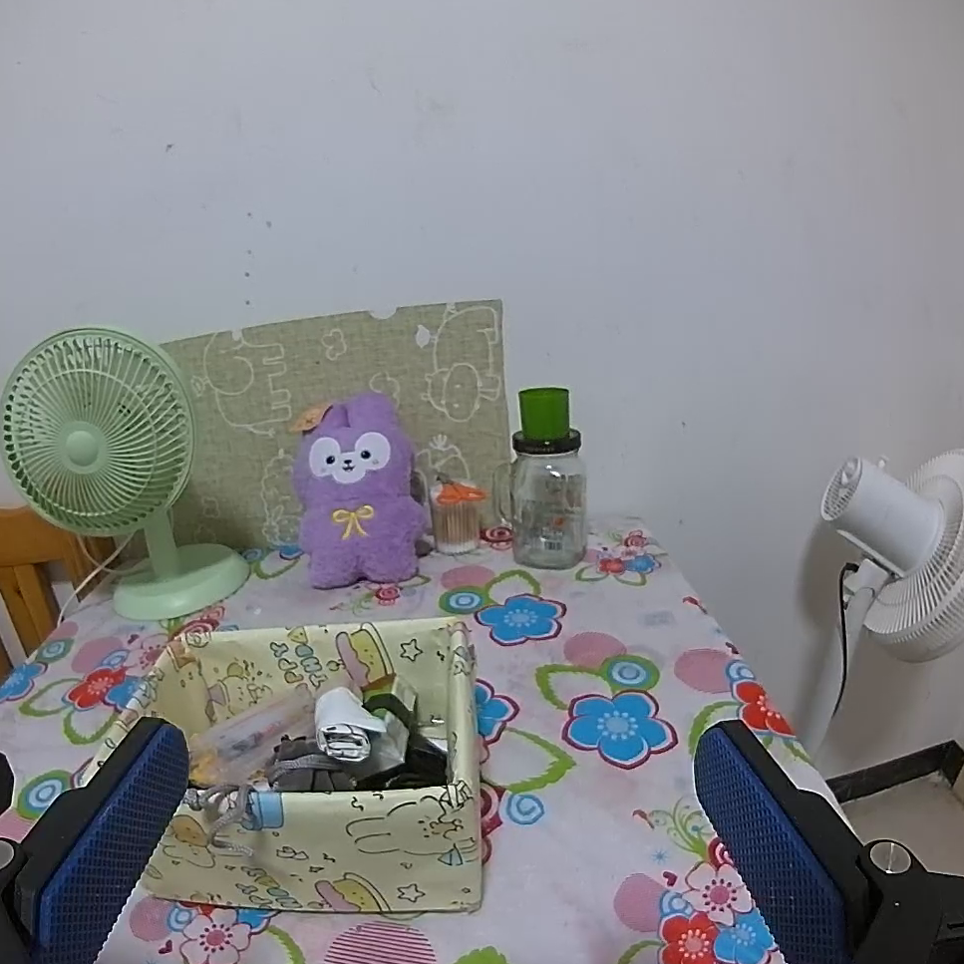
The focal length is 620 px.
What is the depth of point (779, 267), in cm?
64.8
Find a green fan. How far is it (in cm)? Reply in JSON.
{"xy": [93, 422], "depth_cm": 49.6}
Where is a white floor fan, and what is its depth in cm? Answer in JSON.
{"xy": [940, 538], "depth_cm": 56.5}
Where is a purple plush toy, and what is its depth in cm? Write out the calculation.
Pixel: (364, 520)
Edge pixels: (299, 497), (410, 484)
Size in pixels = √((410 - 299)² + (497 - 484)²) = 112 px
True size ≈ 12.3 cm
Distance = focal length × true size / size in pixels = 620 × 12.3 / 112 = 68.1 cm
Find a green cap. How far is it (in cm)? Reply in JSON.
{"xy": [546, 413], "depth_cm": 59.5}
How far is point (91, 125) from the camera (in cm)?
56.1
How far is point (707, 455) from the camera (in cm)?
74.8
